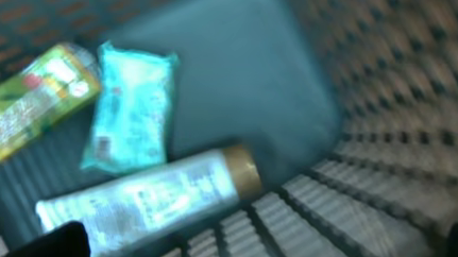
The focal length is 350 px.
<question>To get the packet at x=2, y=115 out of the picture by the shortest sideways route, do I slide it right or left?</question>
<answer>left</answer>
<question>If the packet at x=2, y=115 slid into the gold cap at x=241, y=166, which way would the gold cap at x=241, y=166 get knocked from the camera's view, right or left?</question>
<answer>right</answer>
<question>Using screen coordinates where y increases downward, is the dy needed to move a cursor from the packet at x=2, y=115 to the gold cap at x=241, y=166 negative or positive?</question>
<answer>positive</answer>
